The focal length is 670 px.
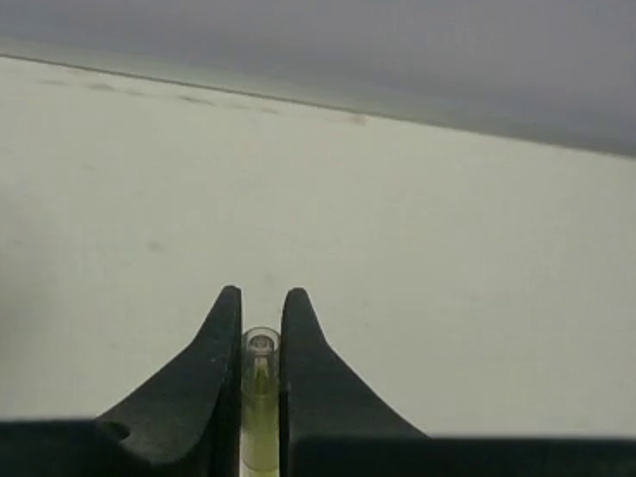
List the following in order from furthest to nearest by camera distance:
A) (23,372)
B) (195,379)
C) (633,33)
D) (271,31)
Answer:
(633,33)
(271,31)
(23,372)
(195,379)

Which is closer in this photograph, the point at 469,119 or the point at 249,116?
the point at 249,116

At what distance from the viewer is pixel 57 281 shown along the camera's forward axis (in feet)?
1.533

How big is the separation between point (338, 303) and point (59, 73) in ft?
0.991

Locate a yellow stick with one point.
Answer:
[259,465]

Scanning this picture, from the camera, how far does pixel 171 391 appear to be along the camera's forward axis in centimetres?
9.2

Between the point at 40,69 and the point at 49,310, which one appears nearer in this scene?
the point at 49,310

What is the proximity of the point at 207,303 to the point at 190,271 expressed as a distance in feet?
0.095

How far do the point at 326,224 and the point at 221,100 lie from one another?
0.490 ft

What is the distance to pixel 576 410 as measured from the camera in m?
0.581

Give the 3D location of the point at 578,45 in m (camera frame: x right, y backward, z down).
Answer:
(0.268, -0.693, -0.199)

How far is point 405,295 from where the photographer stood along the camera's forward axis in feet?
1.880

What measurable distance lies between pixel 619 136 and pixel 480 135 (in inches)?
9.15

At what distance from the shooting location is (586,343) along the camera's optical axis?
2.043ft

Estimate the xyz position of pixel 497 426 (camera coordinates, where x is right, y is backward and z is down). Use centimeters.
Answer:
(14.4, -54.3, 15.1)

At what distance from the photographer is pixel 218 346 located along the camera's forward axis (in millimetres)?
113

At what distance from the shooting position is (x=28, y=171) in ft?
1.638

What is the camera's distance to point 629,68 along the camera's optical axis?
2.428ft
